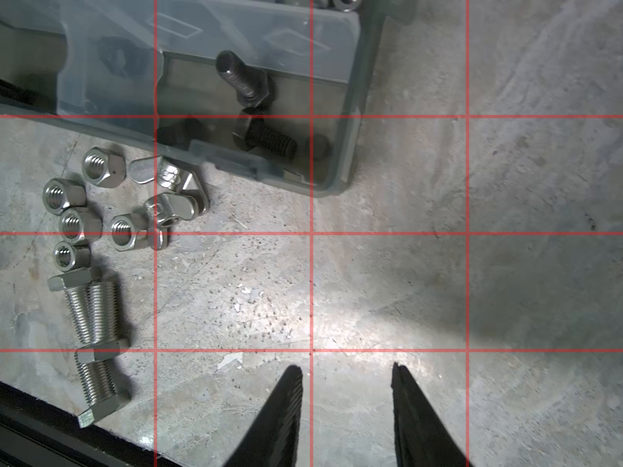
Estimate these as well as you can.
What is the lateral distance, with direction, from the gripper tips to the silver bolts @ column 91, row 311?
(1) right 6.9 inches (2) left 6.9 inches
2
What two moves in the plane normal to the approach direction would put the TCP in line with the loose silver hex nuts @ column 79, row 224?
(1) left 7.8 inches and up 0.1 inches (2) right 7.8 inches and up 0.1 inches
1
